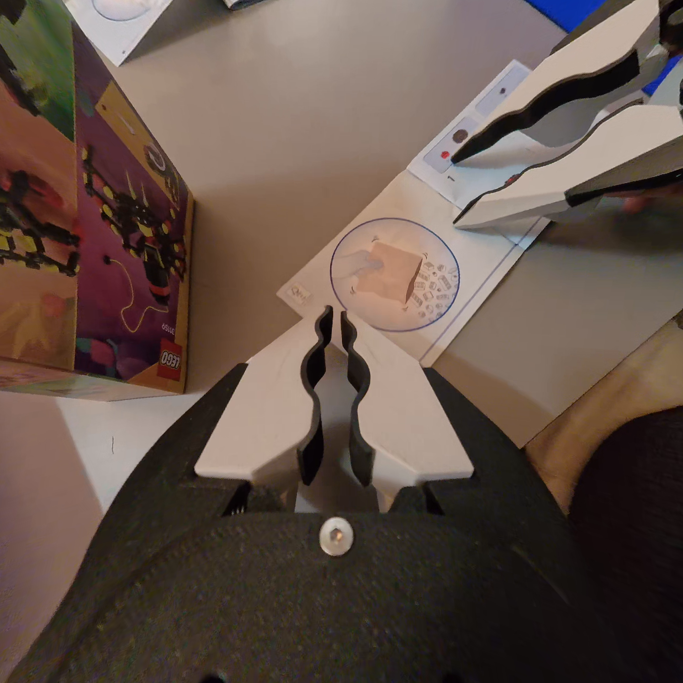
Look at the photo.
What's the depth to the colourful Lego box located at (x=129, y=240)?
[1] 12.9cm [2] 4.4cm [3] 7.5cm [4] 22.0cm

1

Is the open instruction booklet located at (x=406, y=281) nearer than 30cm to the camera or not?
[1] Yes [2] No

1

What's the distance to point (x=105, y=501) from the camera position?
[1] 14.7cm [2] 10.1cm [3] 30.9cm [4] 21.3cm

1

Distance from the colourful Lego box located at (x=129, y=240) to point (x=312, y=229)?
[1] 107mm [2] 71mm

1

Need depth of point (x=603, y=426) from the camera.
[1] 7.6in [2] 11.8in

1

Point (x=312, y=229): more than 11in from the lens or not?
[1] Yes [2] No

2

